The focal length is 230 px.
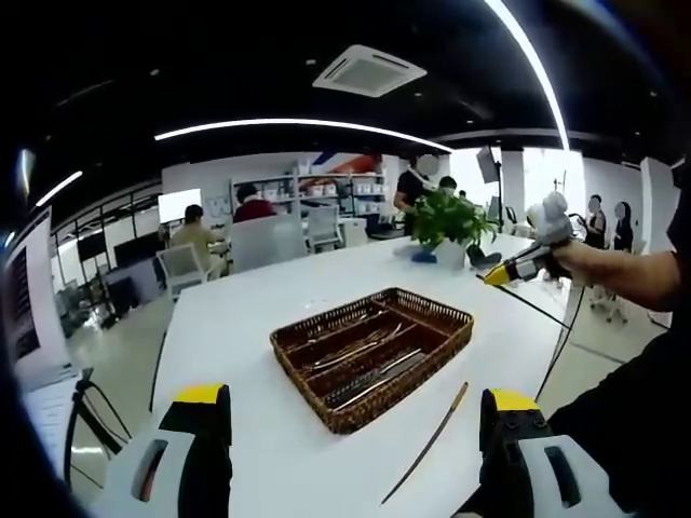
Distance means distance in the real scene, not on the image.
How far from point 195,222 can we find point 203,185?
2602mm

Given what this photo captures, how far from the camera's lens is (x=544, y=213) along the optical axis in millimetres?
249

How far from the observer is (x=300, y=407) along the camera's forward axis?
12.28 inches

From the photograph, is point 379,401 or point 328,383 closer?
point 379,401

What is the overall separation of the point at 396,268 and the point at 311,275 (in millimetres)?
351

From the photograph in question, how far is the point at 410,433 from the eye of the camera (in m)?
0.258

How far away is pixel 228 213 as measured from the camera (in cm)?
373.1

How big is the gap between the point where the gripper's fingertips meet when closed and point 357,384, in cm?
25.8

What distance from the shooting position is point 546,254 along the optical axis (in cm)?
25.6

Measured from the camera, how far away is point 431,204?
0.862 m

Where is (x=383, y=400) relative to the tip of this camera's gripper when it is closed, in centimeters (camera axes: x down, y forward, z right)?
(12.1, 16.3, 3.9)

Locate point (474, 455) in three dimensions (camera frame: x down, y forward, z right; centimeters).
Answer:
(23.0, 20.0, 15.1)

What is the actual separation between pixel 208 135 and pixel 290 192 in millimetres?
2148

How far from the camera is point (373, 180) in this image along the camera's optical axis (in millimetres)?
4834

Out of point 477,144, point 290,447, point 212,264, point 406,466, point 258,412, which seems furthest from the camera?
point 477,144

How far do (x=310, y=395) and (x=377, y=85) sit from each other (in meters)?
2.895

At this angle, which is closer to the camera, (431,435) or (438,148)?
(431,435)

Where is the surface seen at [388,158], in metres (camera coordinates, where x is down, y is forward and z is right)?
(-2.922, 4.962, 0.728)

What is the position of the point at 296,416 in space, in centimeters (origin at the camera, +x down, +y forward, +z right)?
(21.0, 29.5, -9.4)

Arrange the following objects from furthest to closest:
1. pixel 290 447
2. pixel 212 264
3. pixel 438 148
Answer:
pixel 438 148 → pixel 212 264 → pixel 290 447

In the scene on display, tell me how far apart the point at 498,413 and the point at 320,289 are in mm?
726

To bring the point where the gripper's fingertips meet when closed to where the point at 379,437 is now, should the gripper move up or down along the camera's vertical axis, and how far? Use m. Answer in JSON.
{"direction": "down", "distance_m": 0.167}

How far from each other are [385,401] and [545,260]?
0.323m

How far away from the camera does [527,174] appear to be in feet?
11.834

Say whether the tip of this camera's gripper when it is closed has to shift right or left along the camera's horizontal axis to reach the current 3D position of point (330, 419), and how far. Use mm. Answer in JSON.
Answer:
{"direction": "left", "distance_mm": 33}

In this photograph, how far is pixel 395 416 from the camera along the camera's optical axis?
0.291 meters

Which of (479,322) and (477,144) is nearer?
(479,322)
